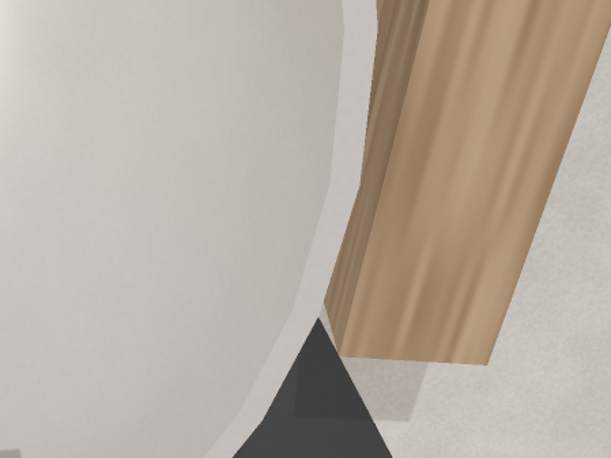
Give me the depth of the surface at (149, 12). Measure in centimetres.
10.1 cm
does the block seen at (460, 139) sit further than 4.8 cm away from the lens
Yep
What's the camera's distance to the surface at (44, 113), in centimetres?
11.6 cm
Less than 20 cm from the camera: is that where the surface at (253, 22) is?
Yep
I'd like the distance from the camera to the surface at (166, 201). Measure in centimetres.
10.8 cm
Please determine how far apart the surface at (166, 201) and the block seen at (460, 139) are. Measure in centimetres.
3.8 cm
